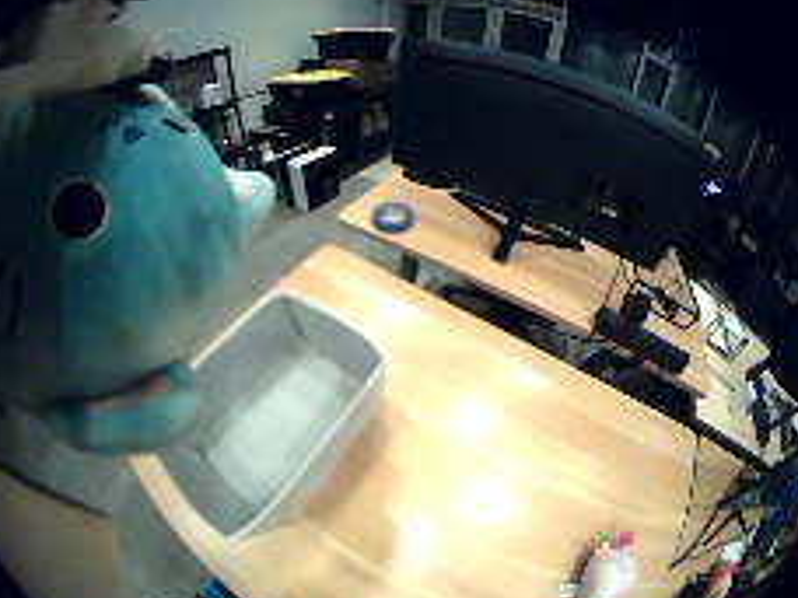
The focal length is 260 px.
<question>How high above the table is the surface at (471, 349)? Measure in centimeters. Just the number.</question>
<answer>0.0</answer>
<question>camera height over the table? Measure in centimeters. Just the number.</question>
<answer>50.7</answer>
